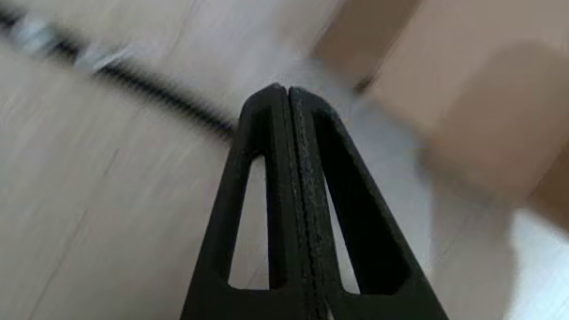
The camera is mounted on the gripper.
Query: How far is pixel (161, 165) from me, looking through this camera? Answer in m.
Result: around 0.623 m
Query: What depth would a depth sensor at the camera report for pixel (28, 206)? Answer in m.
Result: around 0.603 m
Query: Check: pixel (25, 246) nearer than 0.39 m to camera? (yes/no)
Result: no
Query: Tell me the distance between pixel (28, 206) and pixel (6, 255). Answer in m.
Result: around 0.061 m
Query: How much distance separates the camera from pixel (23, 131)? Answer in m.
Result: around 0.575 m
